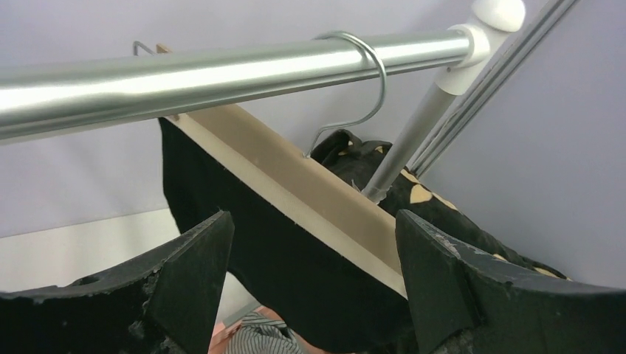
Q: Along the viewing direction, how far away is the metal rail at (184, 77), in cm? Answer in JSON.
A: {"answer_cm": 10.4}
Q: whether the surface at (576, 54) is farther from the viewer than the surface at (241, 74)
Answer in JSON.
A: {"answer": true}
Q: is the surface at (88, 206) closer than 20 cm to the camera
Answer in JSON.
A: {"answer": false}
Q: From this vantage point, how far off is the surface at (115, 159), in cm? Answer in JSON.
A: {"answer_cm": 50.1}
Q: Next, the distance between the metal rail at (184, 77) and the surface at (490, 113). Answer in cm. Answer in JSON.
A: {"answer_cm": 80.3}
Q: Of the surface at (490, 113) and the surface at (579, 189), which lies nearer to the camera? Answer in JSON.
A: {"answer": "surface at (579, 189)"}
